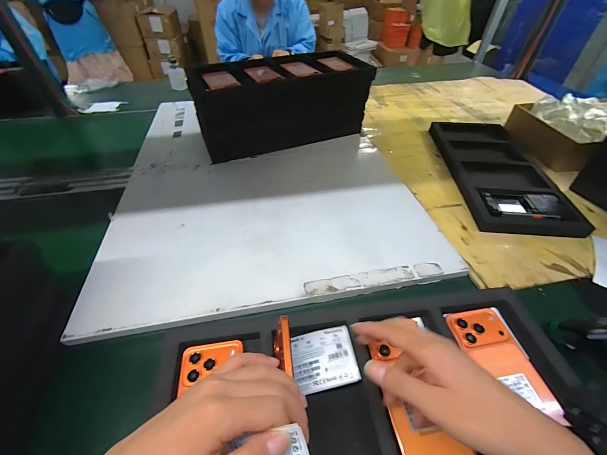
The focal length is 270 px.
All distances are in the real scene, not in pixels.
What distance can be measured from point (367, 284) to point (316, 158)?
413 mm

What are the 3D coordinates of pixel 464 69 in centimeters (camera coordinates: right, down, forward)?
(104.1, -101.8, 177.4)

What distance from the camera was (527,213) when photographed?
2.031 ft

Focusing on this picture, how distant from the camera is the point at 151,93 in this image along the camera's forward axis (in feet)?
4.594

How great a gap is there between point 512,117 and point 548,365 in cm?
84.3

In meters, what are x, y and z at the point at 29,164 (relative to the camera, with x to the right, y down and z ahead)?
(-1.066, -0.246, 1.066)

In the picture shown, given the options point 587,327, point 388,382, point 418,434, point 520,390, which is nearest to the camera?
point 388,382

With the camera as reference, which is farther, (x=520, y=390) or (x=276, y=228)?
(x=276, y=228)

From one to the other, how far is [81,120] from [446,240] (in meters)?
1.318

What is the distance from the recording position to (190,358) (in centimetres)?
34.0

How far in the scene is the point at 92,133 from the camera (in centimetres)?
111.7

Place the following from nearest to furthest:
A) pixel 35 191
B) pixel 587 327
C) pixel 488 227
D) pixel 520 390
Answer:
pixel 520 390 → pixel 587 327 → pixel 488 227 → pixel 35 191

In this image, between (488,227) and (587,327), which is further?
(488,227)

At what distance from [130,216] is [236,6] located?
1211 millimetres

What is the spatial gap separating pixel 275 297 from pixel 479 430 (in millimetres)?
319

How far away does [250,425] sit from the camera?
0.640 ft

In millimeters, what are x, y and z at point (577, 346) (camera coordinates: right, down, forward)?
(407, 177, 409)

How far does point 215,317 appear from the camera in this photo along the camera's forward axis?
439 mm

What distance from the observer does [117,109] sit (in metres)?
1.066

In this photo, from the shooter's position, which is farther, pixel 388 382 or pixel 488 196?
pixel 488 196

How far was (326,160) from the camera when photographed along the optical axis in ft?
2.493

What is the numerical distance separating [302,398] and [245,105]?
69.3 cm

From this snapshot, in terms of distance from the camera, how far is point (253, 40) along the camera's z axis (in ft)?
4.440
